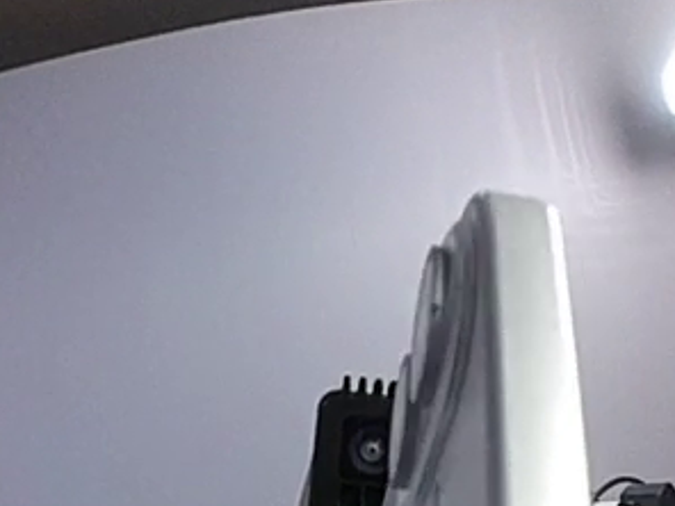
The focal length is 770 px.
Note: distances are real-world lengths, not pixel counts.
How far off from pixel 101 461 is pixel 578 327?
0.487 metres

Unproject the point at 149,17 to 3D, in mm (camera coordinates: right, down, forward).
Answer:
(-672, -849, 2627)

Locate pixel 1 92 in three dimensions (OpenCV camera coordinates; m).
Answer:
(-0.380, -0.190, 0.812)

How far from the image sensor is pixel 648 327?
2.328ft

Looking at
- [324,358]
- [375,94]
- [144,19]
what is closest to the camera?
[324,358]

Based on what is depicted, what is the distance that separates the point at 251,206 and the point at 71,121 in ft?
0.746

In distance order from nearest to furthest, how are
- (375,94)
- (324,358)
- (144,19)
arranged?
(324,358), (375,94), (144,19)

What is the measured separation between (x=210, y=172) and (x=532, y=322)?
0.730 metres

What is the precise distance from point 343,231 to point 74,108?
32.7 centimetres

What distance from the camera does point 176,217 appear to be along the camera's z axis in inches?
30.15

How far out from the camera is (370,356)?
2.377 ft

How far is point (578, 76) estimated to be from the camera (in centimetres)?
76.7

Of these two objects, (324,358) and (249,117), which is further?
(249,117)

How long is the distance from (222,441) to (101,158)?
319 millimetres

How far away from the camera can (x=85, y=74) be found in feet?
2.646

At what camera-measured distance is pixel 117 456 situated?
72.4 centimetres

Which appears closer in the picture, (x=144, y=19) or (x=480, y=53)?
(x=480, y=53)

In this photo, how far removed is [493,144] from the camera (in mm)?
758

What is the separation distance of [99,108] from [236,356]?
308mm

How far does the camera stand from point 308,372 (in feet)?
2.381

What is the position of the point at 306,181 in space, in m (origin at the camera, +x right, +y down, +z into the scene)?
(-0.031, -0.071, 0.763)

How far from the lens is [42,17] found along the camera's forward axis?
251.9 cm
